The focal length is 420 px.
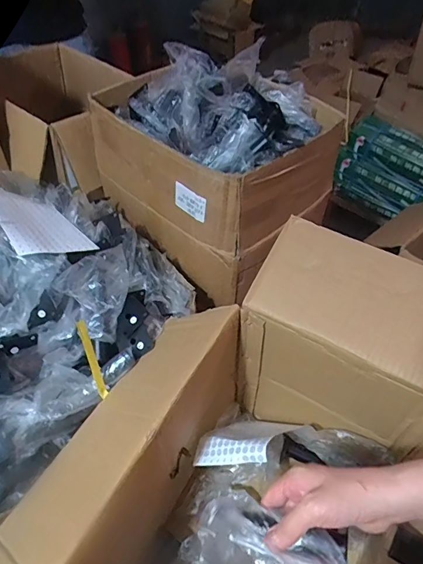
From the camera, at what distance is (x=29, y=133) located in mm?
881

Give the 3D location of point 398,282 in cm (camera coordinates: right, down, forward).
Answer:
(24.3, 0.0, 54.0)

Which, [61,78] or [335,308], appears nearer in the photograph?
[335,308]

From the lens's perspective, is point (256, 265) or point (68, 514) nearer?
point (68, 514)

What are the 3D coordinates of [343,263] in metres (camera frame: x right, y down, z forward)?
(0.178, -0.025, 0.562)

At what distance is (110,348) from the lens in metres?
0.617

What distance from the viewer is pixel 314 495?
0.375m

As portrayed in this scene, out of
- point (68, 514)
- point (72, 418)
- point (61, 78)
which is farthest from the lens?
point (61, 78)

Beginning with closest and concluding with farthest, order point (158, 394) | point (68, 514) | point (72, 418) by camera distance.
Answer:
1. point (68, 514)
2. point (158, 394)
3. point (72, 418)

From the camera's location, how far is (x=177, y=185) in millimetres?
691

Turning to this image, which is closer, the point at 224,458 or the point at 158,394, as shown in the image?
the point at 158,394

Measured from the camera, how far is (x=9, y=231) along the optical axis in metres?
0.584

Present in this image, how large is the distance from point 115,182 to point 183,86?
264 millimetres

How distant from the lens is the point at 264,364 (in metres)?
0.652

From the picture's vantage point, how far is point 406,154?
160.9cm

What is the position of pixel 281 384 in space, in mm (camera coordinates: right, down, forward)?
(113, 166, 670)

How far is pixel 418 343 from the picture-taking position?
50.5 centimetres

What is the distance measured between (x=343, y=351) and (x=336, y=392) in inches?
4.16

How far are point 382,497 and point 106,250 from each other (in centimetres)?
49.8

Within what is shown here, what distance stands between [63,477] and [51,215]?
1.355 feet

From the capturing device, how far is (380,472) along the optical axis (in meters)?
0.380

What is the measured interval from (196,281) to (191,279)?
0.61 inches

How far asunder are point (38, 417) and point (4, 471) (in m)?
0.072
